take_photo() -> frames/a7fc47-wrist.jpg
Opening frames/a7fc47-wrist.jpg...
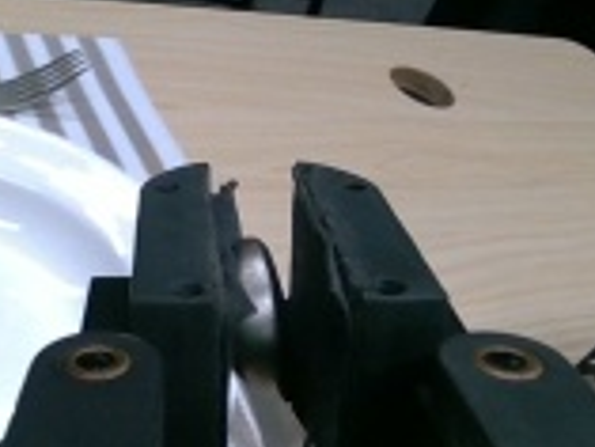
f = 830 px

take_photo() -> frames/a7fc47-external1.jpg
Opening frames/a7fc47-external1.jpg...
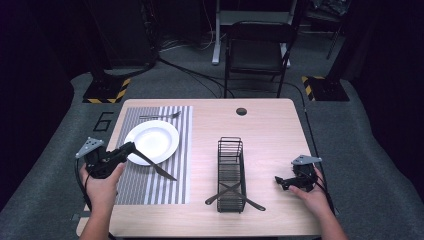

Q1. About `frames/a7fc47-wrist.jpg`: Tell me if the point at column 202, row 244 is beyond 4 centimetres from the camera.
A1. Yes

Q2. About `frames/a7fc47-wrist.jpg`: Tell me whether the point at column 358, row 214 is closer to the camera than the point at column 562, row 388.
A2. No

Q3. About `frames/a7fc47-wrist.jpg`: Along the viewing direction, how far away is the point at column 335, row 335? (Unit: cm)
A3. 8.3 centimetres

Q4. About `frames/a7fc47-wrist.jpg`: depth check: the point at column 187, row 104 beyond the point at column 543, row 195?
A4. No

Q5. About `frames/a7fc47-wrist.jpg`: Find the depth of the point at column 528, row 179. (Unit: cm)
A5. 55.7 centimetres

